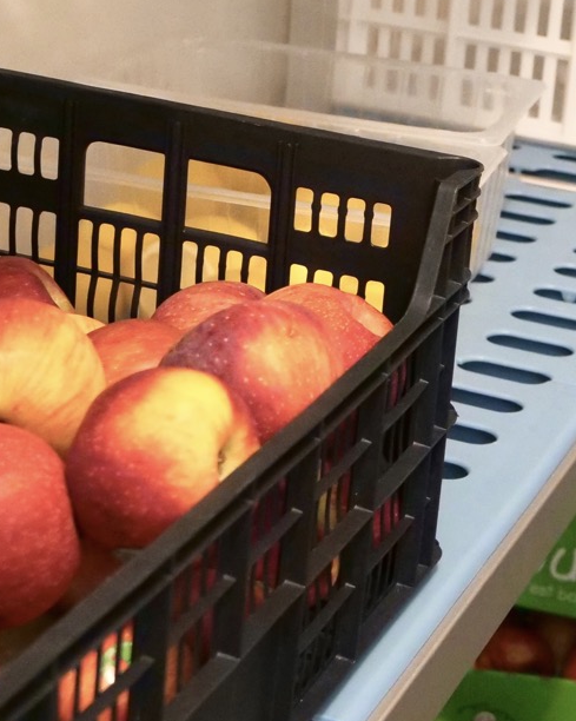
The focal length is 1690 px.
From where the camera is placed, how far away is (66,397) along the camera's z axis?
70cm

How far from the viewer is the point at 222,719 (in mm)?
627

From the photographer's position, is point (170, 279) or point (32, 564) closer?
point (32, 564)

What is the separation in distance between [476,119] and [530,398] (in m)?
0.37

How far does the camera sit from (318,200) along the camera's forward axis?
88 centimetres

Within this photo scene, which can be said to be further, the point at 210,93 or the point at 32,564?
the point at 210,93

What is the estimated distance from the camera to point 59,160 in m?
0.92

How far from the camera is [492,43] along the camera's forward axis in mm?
1538

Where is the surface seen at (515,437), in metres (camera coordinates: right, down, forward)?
(0.14, 0.05, 1.01)

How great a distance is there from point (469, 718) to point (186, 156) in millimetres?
900

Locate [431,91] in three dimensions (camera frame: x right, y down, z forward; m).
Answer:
(0.12, -0.22, 1.40)

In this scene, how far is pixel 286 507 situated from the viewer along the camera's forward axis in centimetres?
63

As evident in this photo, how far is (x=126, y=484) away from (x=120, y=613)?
0.42ft

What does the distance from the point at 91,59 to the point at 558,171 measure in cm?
47

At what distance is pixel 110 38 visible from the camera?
1360 mm

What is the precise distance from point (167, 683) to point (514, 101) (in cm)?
80

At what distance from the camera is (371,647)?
0.77 metres

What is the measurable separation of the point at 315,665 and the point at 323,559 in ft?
0.24

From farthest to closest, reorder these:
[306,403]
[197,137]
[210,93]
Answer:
[210,93], [197,137], [306,403]

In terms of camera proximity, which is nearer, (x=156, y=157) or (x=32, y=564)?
(x=32, y=564)

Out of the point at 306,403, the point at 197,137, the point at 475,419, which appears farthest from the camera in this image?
the point at 475,419

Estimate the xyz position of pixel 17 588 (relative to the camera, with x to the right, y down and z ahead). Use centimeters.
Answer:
(-10, 8, 60)

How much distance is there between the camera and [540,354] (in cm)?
116
